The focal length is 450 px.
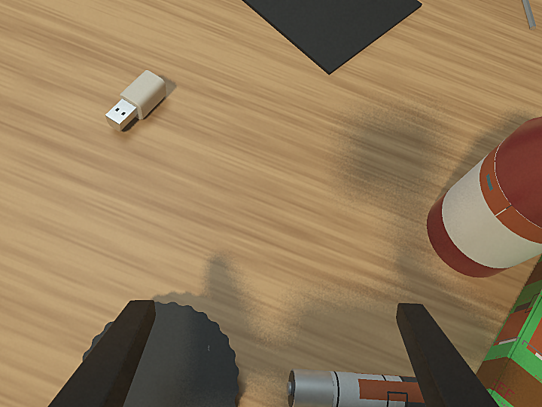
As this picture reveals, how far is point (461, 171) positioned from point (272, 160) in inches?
3.86

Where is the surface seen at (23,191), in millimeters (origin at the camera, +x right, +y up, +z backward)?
(-105, 5, -190)

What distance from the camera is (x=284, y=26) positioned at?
25.1 cm

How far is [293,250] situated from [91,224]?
87 millimetres

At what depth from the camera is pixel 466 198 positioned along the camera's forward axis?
0.18m

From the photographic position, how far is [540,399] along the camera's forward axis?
0.17 meters

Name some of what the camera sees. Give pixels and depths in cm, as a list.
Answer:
- battery [351, 390]: 16.2 cm
- bottle [493, 209]: 16.5 cm
- cap [183, 362]: 16.0 cm
- plug [137, 100]: 20.3 cm

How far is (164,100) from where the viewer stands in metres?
0.22

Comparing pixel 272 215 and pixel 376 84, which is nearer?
pixel 272 215

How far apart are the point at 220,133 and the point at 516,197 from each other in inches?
5.12

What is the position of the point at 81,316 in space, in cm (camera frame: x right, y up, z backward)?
(-7.3, -4.3, -17.3)

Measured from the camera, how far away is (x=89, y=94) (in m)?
0.22

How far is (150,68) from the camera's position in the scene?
22.7cm

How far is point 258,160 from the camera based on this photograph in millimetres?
214

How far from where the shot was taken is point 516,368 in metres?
0.17

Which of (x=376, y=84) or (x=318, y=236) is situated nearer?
(x=318, y=236)

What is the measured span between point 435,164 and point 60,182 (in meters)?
0.18
